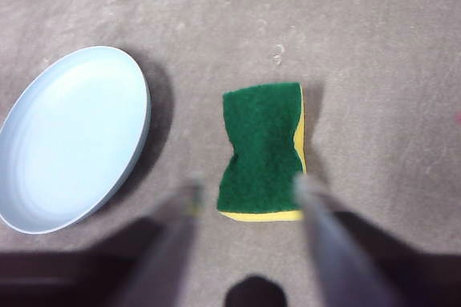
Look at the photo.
- Gripper needs to go left or right to reach the plate near <71, 138>?
[1] right
[2] left
- 2
- how much left or right till im lined up with the sponge near <264, 115>
(Unit: meters) A rough figure will do.
- right by 0.01 m
- How far away from the viewer does the sponge near <264, 115> sit?
[1] 0.16 m
[2] 0.28 m
[3] 0.09 m
- 2
